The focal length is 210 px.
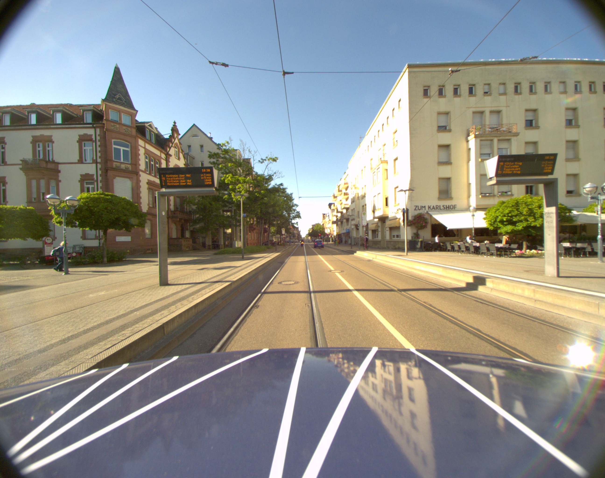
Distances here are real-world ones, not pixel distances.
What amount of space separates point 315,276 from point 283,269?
9.54 ft

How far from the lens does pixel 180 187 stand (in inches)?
241

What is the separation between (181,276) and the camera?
8.89 m

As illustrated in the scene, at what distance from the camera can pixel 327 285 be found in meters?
7.63

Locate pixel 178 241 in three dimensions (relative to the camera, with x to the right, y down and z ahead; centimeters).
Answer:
(-1703, 7, 2894)

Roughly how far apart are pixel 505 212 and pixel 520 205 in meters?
1.03

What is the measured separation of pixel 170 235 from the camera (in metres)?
29.0

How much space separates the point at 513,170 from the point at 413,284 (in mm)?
4353

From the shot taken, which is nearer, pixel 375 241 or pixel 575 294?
pixel 575 294

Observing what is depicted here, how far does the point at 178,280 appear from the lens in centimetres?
805

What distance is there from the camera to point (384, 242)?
2934cm

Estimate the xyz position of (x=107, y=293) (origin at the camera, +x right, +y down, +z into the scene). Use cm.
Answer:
(-607, 159, 656)

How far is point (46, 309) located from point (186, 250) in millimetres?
26386

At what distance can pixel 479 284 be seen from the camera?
5983 mm

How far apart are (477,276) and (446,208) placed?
1722 centimetres

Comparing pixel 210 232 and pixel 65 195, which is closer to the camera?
pixel 65 195

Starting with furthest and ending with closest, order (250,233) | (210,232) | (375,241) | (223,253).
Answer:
1. (250,233)
2. (210,232)
3. (375,241)
4. (223,253)

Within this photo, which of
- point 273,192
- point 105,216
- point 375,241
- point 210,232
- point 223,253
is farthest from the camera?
point 210,232

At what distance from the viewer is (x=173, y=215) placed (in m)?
29.3

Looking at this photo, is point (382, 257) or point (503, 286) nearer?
point (503, 286)

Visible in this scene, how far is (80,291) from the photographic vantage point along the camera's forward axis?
7187mm

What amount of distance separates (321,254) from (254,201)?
9.11 m

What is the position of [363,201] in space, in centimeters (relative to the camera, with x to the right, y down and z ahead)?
(1069, -708, 3812)
